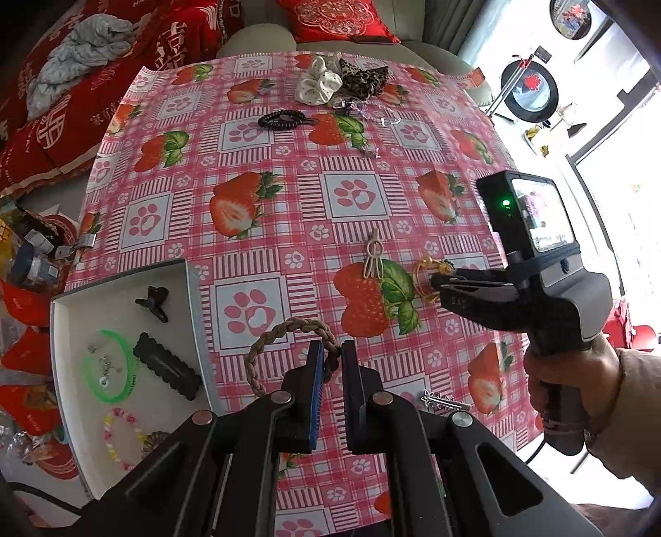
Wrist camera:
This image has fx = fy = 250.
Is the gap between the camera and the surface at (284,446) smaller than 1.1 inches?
No
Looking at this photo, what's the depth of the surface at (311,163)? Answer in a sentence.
The camera's distance to the surface at (311,163) comes out to 11.4 inches.
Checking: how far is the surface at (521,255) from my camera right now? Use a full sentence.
Along the camera's viewing axis, the surface at (521,255) is 4.7 inches out.
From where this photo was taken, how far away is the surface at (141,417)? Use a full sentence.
The z-distance from the camera to the surface at (141,417) is 6.7 inches.
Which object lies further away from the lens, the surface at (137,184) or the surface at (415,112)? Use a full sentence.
As for the surface at (137,184) and the surface at (415,112), the farther away is the surface at (415,112).
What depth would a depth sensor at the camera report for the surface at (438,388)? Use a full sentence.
The distance from the camera to the surface at (438,388) is 9.3 inches.
